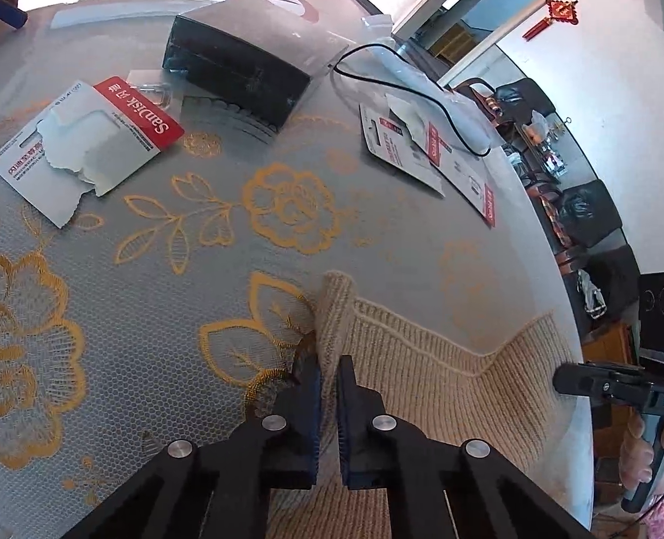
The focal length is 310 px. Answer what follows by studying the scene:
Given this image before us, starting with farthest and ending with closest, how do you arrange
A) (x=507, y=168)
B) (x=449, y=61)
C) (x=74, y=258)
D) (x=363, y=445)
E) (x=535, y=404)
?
(x=449, y=61) → (x=507, y=168) → (x=535, y=404) → (x=74, y=258) → (x=363, y=445)

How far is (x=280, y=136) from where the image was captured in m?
0.182

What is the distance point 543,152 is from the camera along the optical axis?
2.123 m

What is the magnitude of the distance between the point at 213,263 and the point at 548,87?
3561mm

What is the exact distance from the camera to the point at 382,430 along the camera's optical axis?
0.225 feet

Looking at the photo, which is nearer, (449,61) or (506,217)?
(506,217)

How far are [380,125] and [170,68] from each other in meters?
0.182

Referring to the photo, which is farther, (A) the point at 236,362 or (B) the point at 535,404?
(B) the point at 535,404

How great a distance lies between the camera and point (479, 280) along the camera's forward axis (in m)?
0.235

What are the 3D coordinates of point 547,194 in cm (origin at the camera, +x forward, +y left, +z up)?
(210.2, -186.4, 67.4)

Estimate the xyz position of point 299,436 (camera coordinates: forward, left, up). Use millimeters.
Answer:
(69, 8, -43)

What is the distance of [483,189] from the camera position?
0.329 m

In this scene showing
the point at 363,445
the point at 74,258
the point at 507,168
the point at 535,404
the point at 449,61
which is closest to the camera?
the point at 363,445

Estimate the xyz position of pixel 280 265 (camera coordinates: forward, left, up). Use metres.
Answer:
(0.145, 0.025, 0.002)

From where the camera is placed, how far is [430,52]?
386.1 cm

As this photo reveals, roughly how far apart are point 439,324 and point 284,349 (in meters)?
0.107

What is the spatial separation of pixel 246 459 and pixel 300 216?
0.423ft

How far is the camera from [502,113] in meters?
2.303

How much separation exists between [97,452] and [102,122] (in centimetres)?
15.6

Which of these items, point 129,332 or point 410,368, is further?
point 410,368

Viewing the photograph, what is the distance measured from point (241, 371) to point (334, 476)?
6.1 cm

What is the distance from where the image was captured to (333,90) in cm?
24.1

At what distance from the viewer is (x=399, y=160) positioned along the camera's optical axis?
0.239 m
